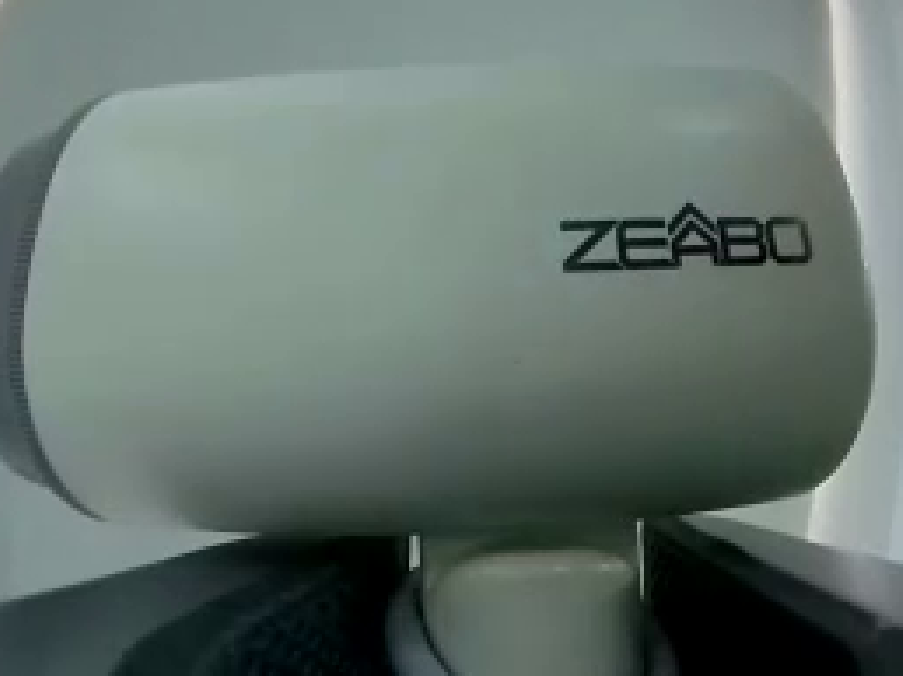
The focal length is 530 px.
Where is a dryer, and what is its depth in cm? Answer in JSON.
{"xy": [446, 299], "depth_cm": 6.0}
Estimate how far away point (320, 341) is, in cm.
5.9
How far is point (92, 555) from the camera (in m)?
0.424
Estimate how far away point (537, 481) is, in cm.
6.5
